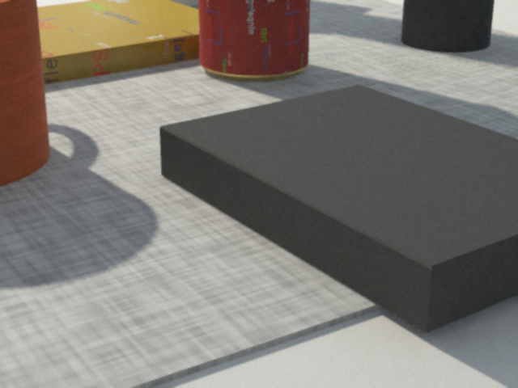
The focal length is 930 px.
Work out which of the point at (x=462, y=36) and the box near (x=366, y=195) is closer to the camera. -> The box near (x=366, y=195)
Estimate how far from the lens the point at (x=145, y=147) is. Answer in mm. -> 439 millimeters
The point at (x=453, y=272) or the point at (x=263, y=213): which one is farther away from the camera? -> The point at (x=263, y=213)
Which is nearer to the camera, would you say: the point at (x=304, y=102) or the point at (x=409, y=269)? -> The point at (x=409, y=269)
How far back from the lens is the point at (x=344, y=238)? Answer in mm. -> 307 millimeters
